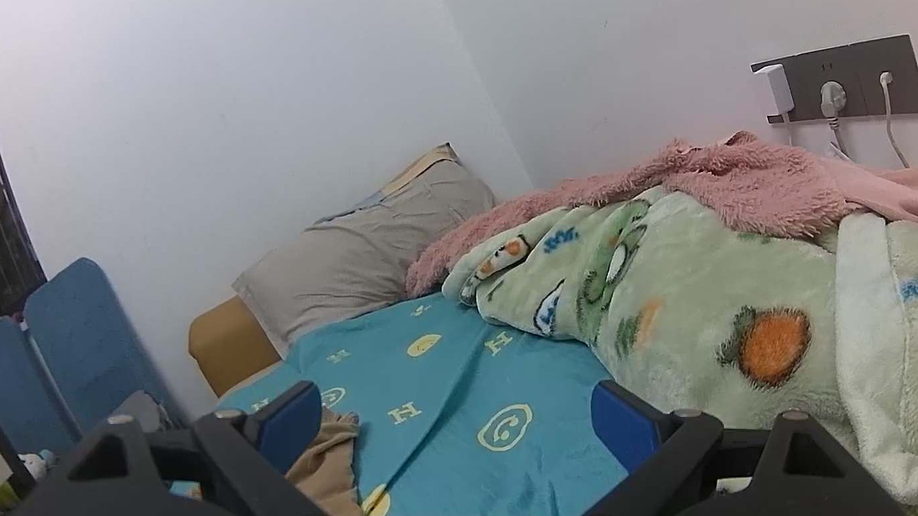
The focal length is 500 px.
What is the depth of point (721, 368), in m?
0.262
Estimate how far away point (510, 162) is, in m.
1.470
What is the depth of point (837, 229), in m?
0.265
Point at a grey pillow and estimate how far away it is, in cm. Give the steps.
Pixel: (369, 251)
Edges: (259, 324), (483, 182)
Apparent span = √((483 - 259)² + (324 - 182)²) = 265 px
Real span ≈ 68.9 cm
Distance from the camera = focal length × real span / apparent span = 500 × 68.9 / 265 = 130.0 cm
